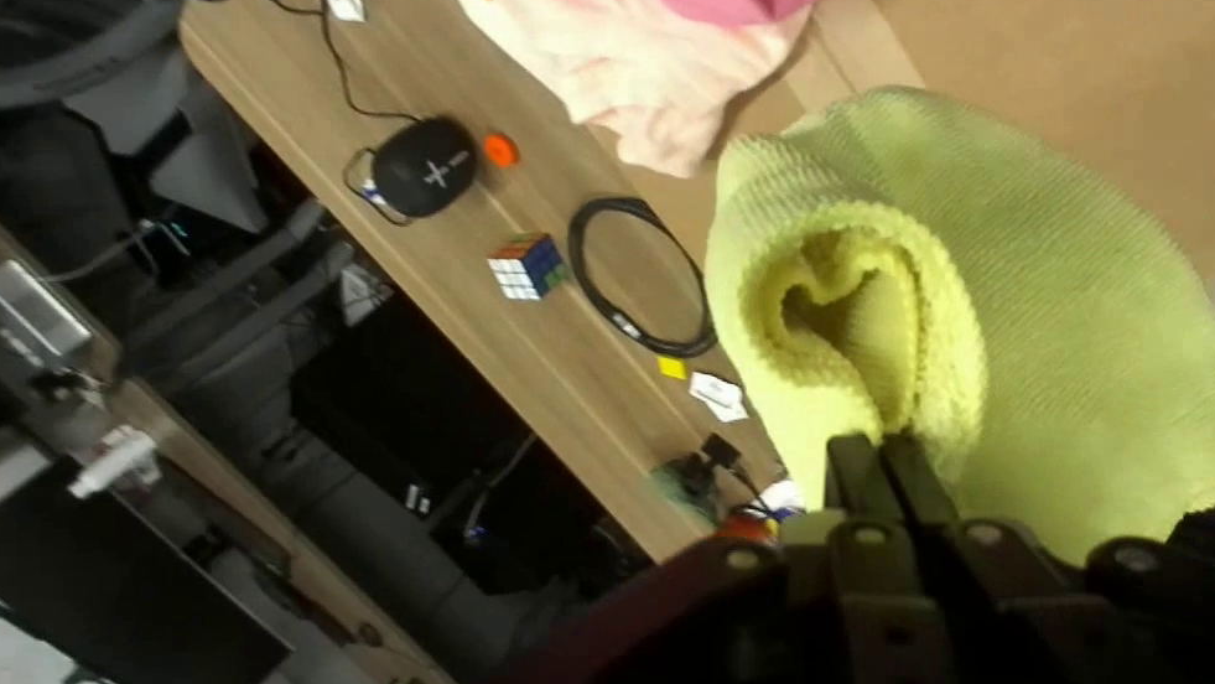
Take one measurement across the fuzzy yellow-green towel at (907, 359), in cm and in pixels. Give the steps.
Actual size: about 8.5 cm
Edge pixels: (770, 432), (1161, 226)
Size in pixels = sqrt((1161 - 770)^2 + (432 - 226)^2) = 442 px
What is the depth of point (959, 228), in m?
0.168
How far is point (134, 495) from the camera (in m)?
2.706
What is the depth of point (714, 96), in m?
0.477
